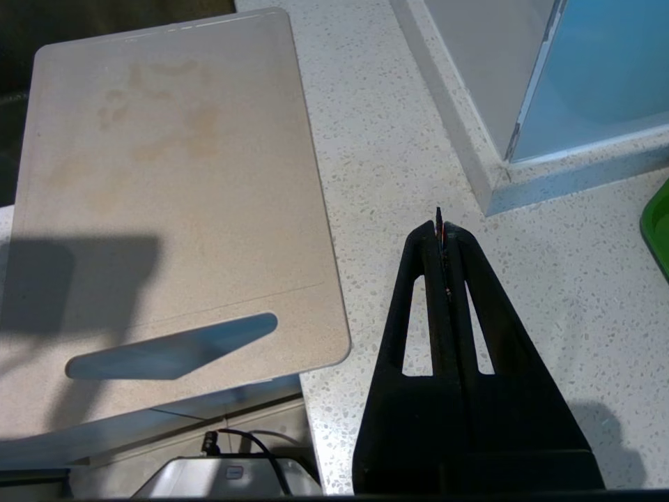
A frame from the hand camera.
width of the board at (x=161, y=210) in scene - 24.4 centimeters
